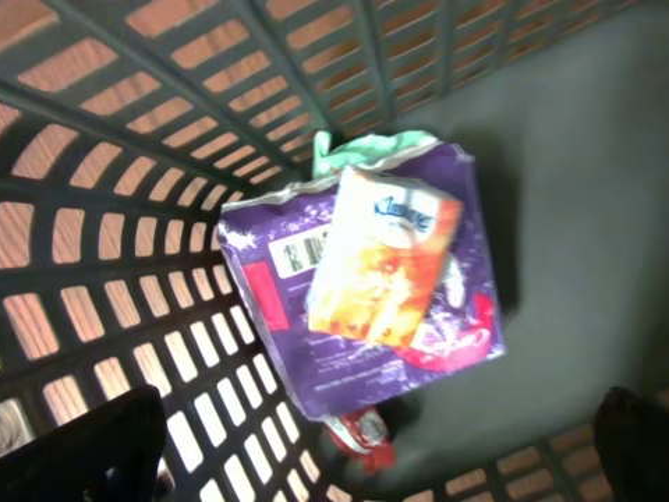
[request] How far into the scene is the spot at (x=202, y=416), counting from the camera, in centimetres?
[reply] 22.9
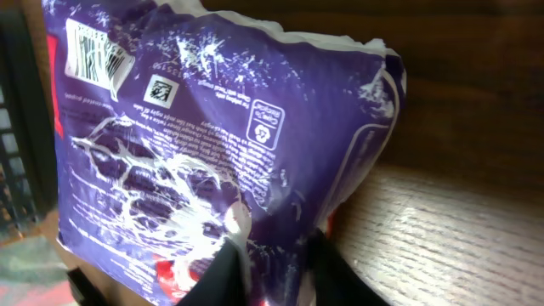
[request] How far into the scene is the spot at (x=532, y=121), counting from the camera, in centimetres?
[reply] 7.7
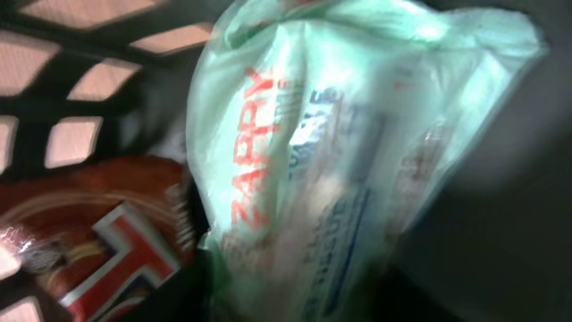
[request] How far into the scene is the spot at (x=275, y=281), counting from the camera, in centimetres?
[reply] 7.3
